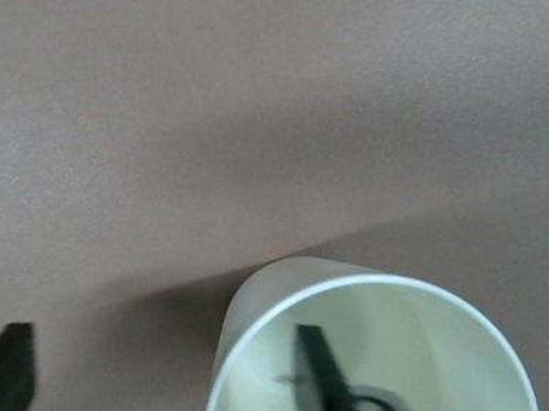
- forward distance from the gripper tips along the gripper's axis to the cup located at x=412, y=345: 0.029 meters
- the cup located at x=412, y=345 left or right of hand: Right
